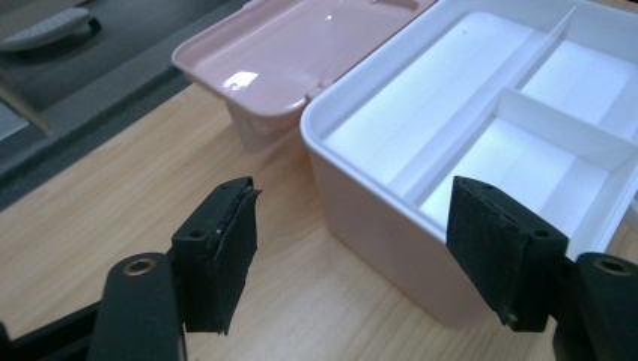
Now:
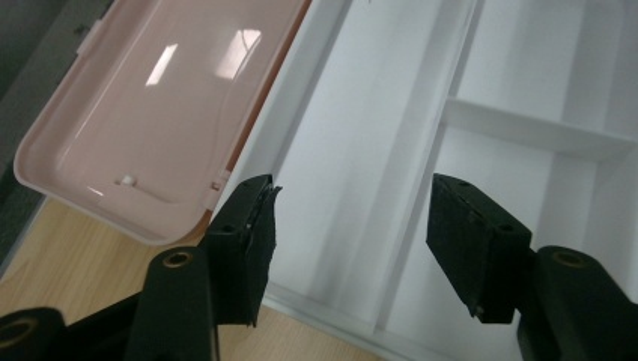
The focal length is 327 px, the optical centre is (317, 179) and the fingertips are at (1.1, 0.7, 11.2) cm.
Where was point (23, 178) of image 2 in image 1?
[177, 59]
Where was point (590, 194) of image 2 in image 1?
[594, 196]
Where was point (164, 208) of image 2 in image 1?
[263, 104]
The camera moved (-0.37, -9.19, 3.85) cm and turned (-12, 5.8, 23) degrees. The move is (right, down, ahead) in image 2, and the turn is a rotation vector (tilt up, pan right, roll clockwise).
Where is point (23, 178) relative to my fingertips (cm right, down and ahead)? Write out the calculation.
Match in image 1: (177, 59)
Lens distortion: small
With the camera's turn undone = (177, 59) rotated by (12, -5.8, -23) degrees = (65, 50)
Disparity in y = 50 - 178 = -128 px
Pixels from centre = 50 - 179 = -129 px
Depth = (focal length * move down - pixels from centre * move ahead) / disparity = (327 * (-9.19) - (-129) * 3.85) / (-128) = (-3005.13 - (-496.65)) / (-128) = -2508.48 / (-128) = 19.6 cm
Right of the camera ≈ -17.9 cm
Down from the camera ≈ -0.1 cm
Offset = (right, down, depth) - fingertips = (-17.9, -0.1, 19.6) - (1.1, 0.7, 11.2) = (-19.0, -0.8, 8.4) cm
Would the fingertips close on that exact spot? no
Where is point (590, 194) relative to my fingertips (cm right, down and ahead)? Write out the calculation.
Match in image 1: (594, 196)
Lens distortion: small
With the camera's turn undone = (594, 196) rotated by (12, -5.8, -23) degrees = (525, 30)
Disparity in y = 30 - 194 = -164 px
Pixels from centre = 30 - 179 = -149 px
Depth = (focal length * move down - pixels from centre * move ahead) / disparity = (327 * (-9.19) - (-149) * 3.85) / (-164) = (-3005.13 - (-573.65)) / (-164) = -2431.48 / (-164) = 14.8 cm
Right of the camera ≈ 12.5 cm
Down from the camera ≈ 0.7 cm
Offset = (right, down, depth) - fingertips = (12.5, 0.7, 14.8) - (1.1, 0.7, 11.2) = (11.4, 0.0, 3.6) cm
Would the fingertips close on that exact spot? no
